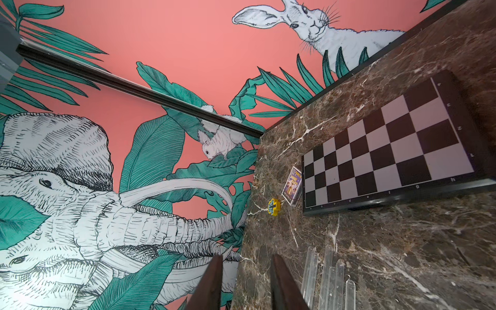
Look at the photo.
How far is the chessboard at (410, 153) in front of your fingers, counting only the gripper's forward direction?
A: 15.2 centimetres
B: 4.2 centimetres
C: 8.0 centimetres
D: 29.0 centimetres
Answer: A
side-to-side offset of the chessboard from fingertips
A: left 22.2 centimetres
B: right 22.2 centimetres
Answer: B
